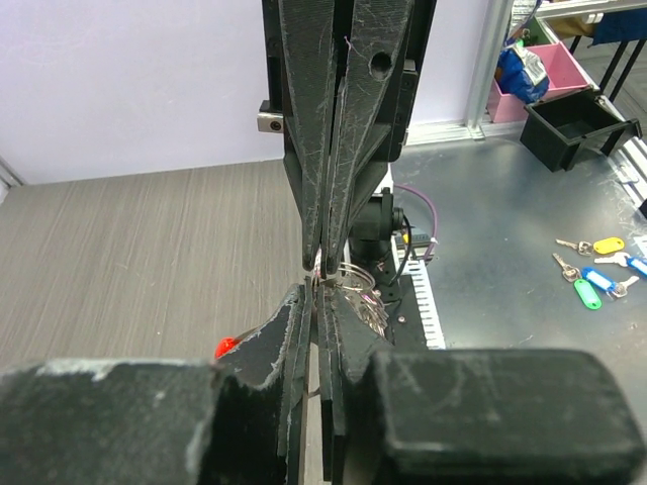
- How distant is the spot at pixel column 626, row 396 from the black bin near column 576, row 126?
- 0.528m
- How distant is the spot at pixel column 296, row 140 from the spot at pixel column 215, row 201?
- 0.629m
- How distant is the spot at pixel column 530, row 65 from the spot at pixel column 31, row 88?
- 0.924m
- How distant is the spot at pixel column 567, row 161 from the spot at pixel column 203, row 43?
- 0.673m
